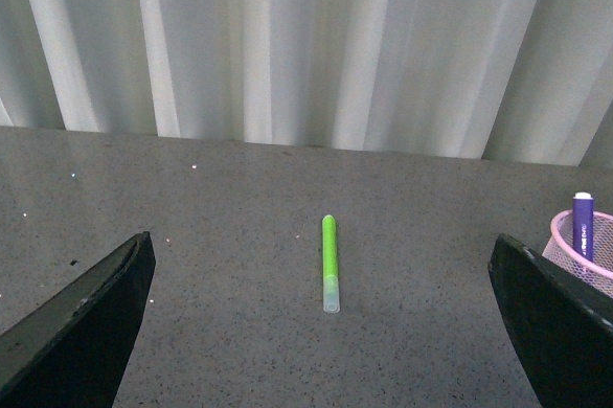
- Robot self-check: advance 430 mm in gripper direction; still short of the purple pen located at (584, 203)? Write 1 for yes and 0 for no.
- 0
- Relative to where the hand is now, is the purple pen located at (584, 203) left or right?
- Right.
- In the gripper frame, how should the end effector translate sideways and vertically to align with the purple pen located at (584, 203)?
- 274 mm to the right, 155 mm down.
